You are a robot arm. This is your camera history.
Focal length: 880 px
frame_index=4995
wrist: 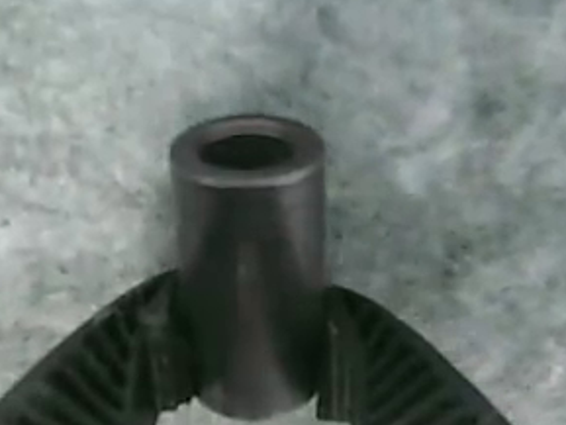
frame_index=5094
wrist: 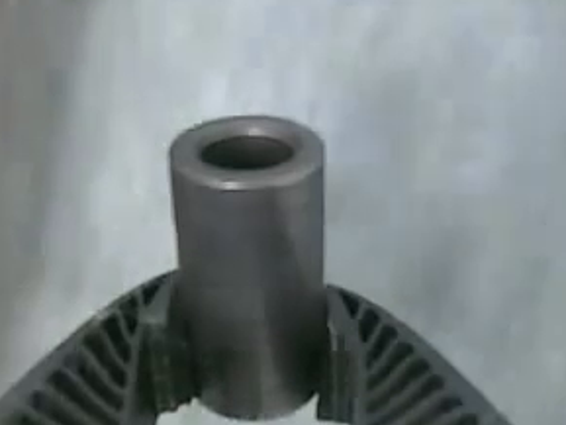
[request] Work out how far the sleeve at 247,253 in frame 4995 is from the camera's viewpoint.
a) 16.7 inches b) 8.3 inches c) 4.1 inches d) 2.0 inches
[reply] c
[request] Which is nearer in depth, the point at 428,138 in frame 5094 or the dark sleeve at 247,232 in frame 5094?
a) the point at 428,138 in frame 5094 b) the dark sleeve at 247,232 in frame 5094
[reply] b
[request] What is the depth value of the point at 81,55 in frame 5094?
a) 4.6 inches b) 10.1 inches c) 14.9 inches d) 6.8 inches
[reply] d
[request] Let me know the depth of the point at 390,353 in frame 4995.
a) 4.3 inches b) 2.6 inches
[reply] a
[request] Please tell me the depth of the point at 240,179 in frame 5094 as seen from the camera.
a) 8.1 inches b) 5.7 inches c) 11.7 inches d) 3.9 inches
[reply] d
